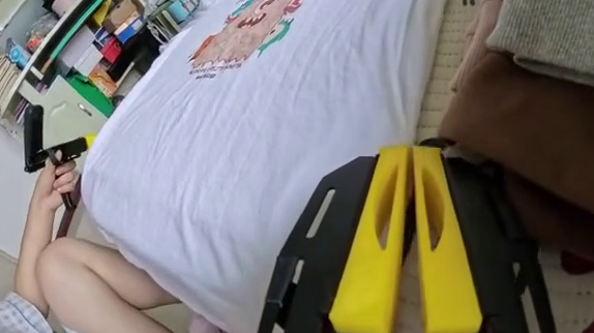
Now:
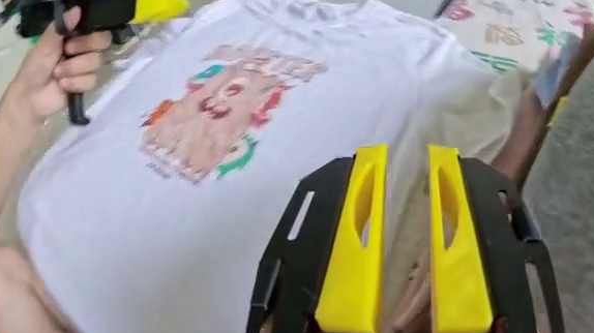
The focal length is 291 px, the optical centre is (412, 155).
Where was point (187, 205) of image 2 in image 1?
[231, 84]
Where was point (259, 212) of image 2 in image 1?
[297, 57]
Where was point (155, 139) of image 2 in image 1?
[201, 62]
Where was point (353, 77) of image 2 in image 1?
out of view
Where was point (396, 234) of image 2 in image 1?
[439, 34]
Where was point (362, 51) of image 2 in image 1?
out of view
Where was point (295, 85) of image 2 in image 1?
out of view
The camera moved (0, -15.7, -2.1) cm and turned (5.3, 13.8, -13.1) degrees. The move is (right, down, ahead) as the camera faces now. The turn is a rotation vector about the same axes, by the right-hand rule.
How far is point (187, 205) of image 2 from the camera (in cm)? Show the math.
Same point in image 1: (231, 84)
Lens distortion: too large to triangulate
Estimated depth ≈ 25.4 cm
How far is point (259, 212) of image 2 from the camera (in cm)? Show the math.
Same point in image 1: (297, 57)
Lens distortion: too large to triangulate
Estimated depth ≈ 26.0 cm
